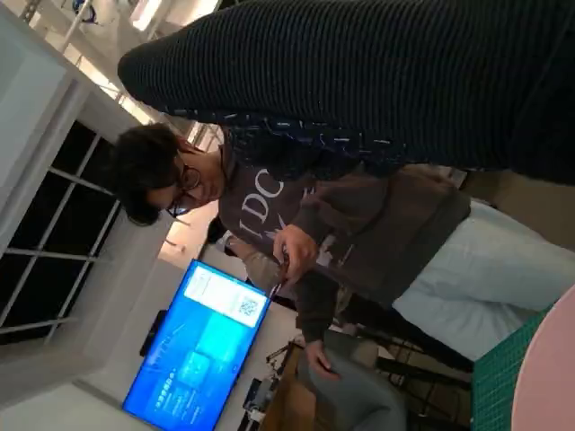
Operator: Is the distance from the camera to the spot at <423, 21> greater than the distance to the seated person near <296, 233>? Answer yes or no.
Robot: no
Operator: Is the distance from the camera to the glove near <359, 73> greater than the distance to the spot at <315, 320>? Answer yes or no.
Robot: no
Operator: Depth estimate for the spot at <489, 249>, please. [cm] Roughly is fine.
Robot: Roughly 68 centimeters from the viewpoint.
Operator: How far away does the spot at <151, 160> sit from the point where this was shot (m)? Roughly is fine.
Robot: Its depth is about 0.65 meters.
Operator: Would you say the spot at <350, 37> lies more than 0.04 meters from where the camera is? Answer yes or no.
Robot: yes
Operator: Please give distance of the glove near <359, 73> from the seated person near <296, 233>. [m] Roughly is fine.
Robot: 0.56 meters
